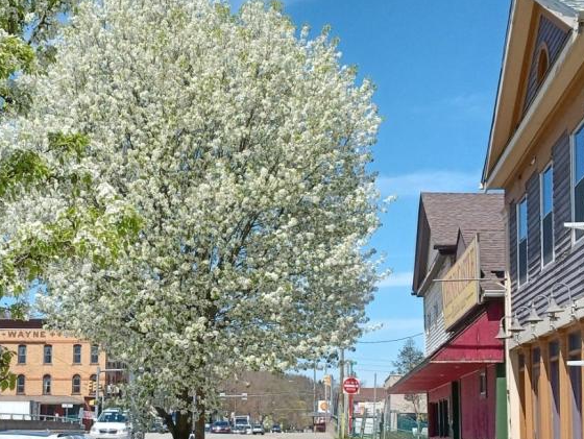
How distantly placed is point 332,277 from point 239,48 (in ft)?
12.1

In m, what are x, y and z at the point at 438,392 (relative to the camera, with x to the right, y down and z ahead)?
(4.16, 4.93, 31.49)

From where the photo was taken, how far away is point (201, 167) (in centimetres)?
1587

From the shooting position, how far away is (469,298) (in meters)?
21.5

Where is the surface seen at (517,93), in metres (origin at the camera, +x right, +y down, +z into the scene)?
(3.49, -1.94, 17.71)

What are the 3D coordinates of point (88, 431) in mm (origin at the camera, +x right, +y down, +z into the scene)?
(-9162, 9506, 48632)

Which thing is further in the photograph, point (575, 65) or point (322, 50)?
point (322, 50)

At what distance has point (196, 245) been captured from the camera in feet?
50.7

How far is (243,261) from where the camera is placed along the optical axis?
15968mm

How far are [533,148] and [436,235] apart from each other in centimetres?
1472

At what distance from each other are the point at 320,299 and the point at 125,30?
4.87 metres

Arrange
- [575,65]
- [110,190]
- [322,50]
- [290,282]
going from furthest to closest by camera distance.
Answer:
[322,50] → [290,282] → [575,65] → [110,190]

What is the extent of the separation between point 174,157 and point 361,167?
3.53 m

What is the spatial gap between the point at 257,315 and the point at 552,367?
4.19m

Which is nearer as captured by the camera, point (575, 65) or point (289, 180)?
point (575, 65)

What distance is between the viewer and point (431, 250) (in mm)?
34926

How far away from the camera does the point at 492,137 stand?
18.7 metres

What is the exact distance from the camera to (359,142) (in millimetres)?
17908

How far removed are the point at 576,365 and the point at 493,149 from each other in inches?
282

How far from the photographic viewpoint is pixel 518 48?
1674cm

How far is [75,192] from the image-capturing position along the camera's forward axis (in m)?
5.30

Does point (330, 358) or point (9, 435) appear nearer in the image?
point (9, 435)

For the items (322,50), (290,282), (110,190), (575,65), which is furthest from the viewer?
(322,50)
